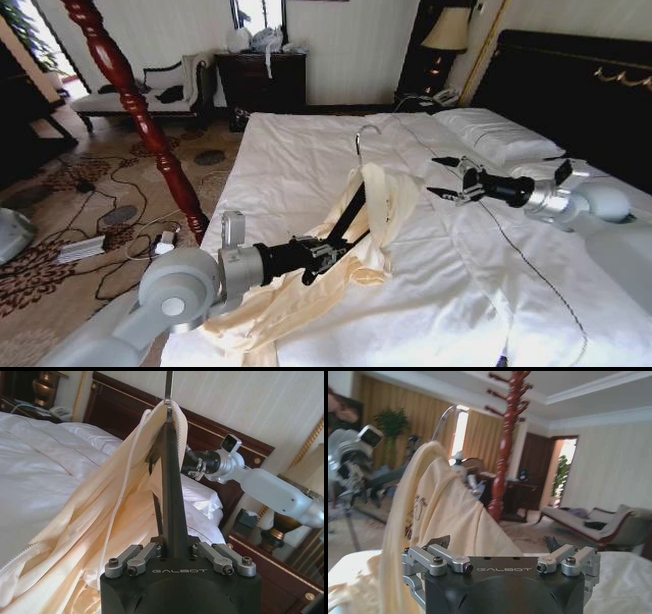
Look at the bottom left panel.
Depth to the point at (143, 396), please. 1.93 metres
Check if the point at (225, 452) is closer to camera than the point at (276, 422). yes
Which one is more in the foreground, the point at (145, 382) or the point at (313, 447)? the point at (313, 447)
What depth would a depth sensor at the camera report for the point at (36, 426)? 1.39 metres
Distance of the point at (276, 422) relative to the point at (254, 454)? 0.30 metres
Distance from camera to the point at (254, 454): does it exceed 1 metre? yes
